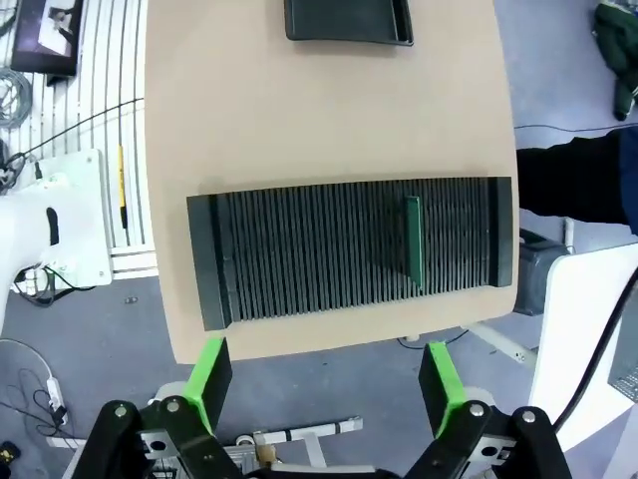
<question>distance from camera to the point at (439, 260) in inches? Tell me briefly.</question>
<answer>20.6 in, roughly.</answer>
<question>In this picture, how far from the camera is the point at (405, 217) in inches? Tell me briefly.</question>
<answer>About 19.7 in.</answer>
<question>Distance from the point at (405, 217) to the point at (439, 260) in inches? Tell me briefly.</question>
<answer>About 3.6 in apart.</answer>
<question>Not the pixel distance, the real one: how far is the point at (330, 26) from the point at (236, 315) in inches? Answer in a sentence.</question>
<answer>That's roughly 17.5 in.</answer>
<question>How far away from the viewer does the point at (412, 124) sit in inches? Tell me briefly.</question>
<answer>20.0 in.</answer>
